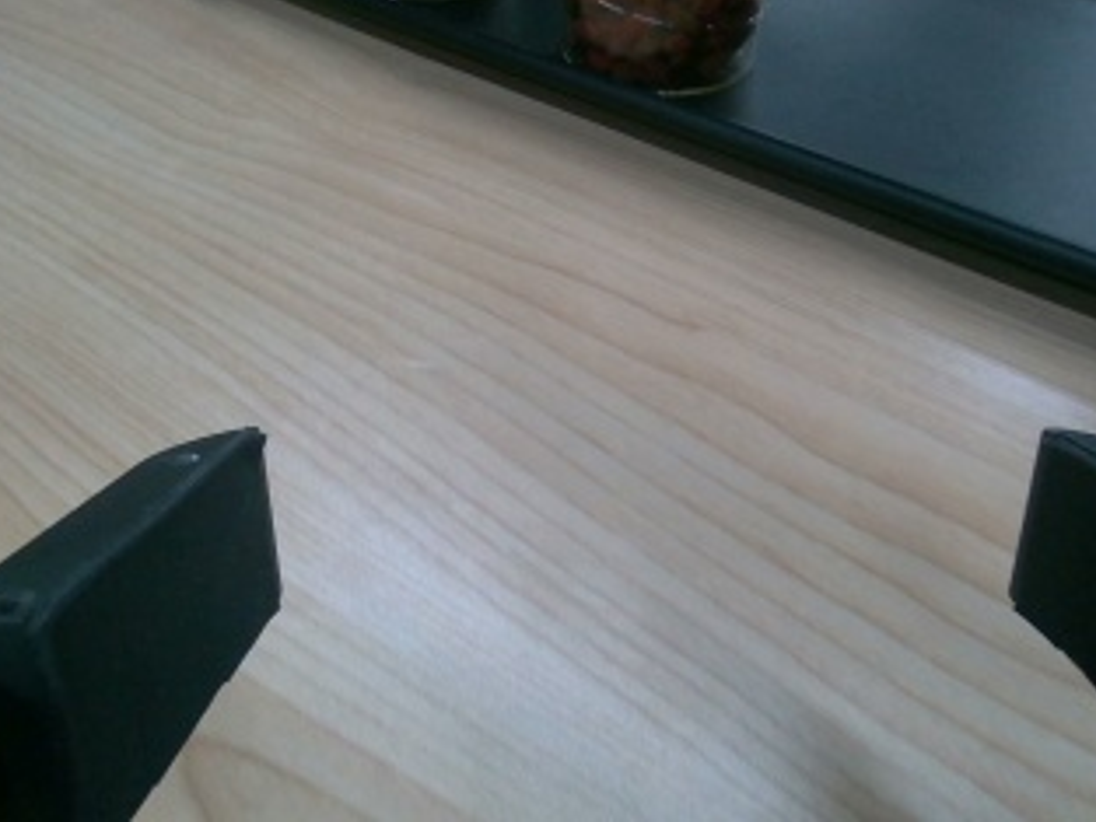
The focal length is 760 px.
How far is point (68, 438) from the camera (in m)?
0.152
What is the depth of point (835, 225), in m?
0.210
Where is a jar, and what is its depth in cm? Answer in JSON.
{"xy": [660, 33], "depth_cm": 22.0}
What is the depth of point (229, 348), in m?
0.171
